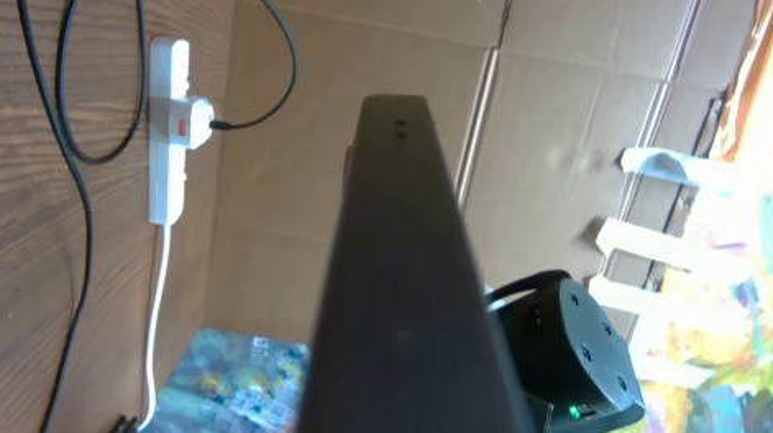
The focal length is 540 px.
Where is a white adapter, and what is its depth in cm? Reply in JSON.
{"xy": [178, 112], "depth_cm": 55.6}
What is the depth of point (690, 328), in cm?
105.9
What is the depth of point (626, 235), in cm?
99.4
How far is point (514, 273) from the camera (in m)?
1.022
